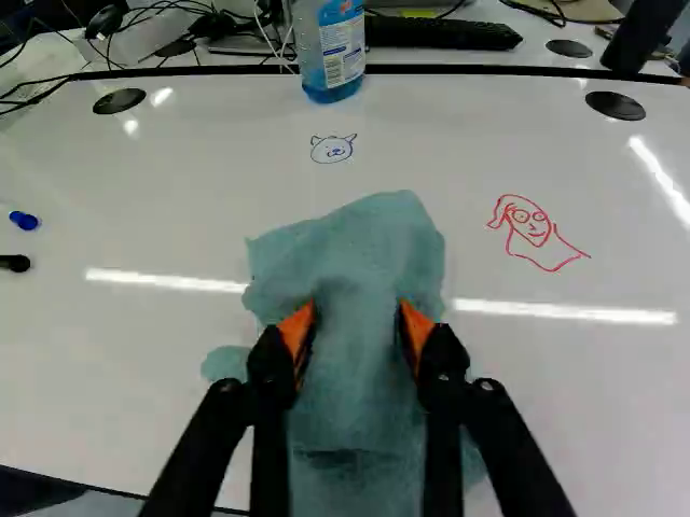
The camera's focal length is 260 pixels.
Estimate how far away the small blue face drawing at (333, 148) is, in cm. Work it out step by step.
Actual size ≈ 5.4 cm
Edges: (311, 150), (351, 148)
Size in pixels = √((351 - 311)² + (150 - 148)²) = 40 px
Depth = focal length · actual size / size in pixels = 260 · 5.4 / 40 = 35.1 cm
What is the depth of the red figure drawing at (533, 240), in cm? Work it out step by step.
Actual size ≈ 9.1 cm
Edges: (496, 202), (560, 267)
Size in pixels = √((560 - 496)² + (267 - 202)²) = 91 px
Depth = focal length · actual size / size in pixels = 260 · 9.1 / 91 = 26.0 cm
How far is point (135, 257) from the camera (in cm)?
25.4
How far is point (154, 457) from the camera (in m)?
0.165
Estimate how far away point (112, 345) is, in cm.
20.4
